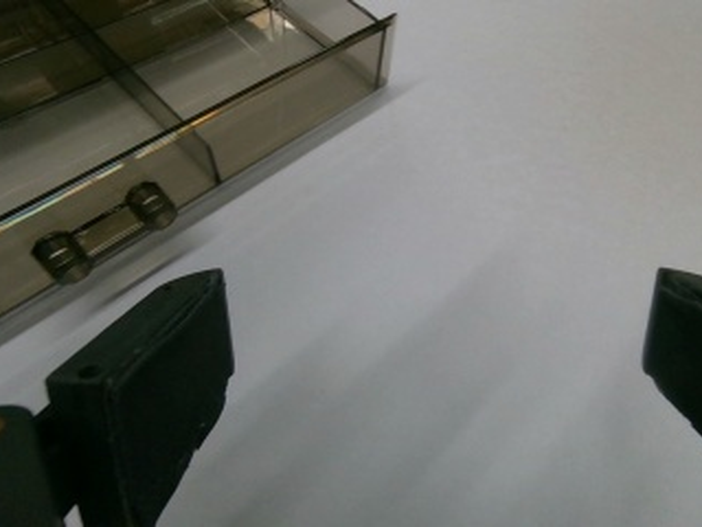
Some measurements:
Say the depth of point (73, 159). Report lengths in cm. 16.5 cm.
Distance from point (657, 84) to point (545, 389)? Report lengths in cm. 15.7 cm.
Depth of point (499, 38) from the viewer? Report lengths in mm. 211 mm.
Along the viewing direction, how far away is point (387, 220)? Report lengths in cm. 15.8 cm.
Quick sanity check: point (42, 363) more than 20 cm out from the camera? No.
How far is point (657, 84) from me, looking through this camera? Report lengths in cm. 20.0 cm.
